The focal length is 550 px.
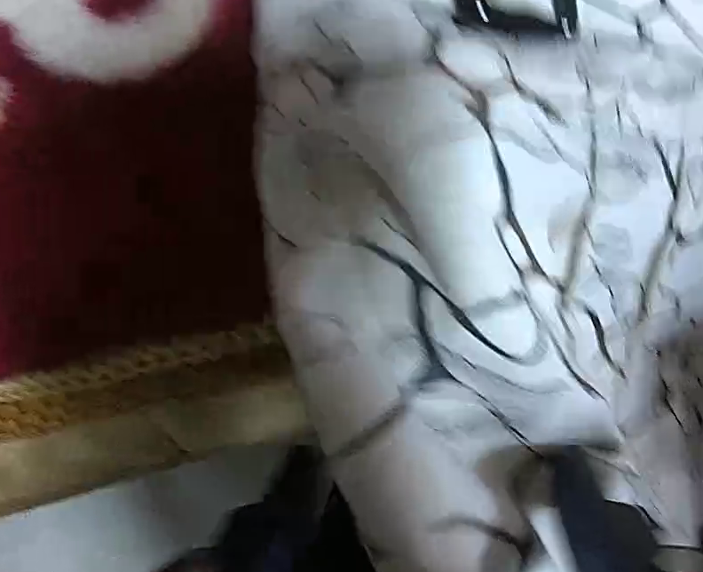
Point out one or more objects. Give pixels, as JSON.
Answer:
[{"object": "gold fringe", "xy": [5, 411]}]

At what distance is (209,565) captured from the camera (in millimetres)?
68

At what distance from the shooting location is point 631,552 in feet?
0.198

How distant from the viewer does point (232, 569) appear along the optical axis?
6.7 centimetres

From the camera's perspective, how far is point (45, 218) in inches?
4.38

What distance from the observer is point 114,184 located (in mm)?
112

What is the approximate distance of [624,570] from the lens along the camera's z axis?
0.058 meters

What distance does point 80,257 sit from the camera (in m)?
0.117

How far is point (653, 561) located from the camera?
5.8 centimetres
